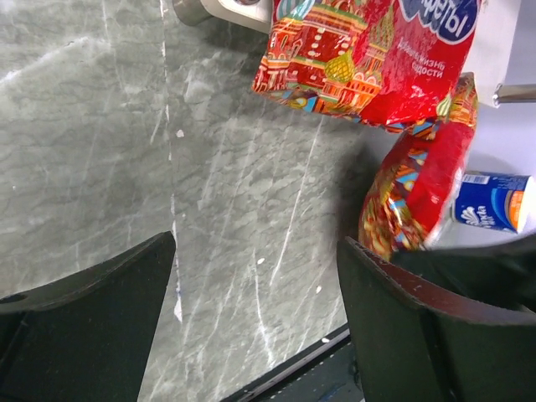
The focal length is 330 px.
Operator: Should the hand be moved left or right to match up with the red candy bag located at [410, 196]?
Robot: Right, no doubt.
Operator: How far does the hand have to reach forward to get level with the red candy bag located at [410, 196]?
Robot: Approximately 9.9 cm.
